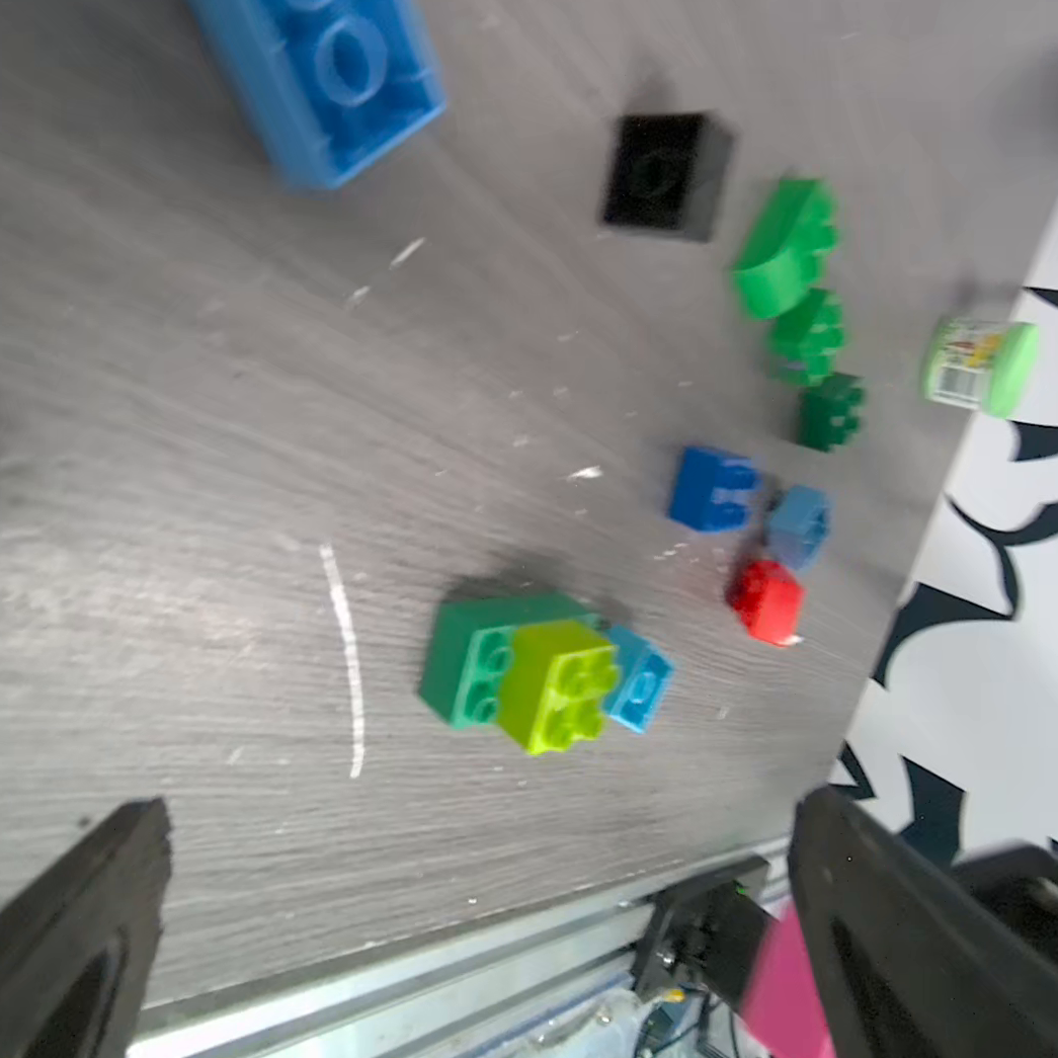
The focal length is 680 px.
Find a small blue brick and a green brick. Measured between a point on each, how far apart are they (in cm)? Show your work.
Small blue brick: pixel (715, 486), depth ≈ 28.6 cm
Green brick: pixel (472, 650), depth ≈ 20.5 cm
Difference across the image ≈ 11.1 cm
Depth difference = 28.6 − 20.5 = 8.1 cm
Straight-line distance = √(difference across the image² + depth difference²) = √(11.1² + 8.1²) = 13.7 cm
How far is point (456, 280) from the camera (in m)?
0.186
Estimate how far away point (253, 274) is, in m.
0.147
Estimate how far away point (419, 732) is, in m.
0.228
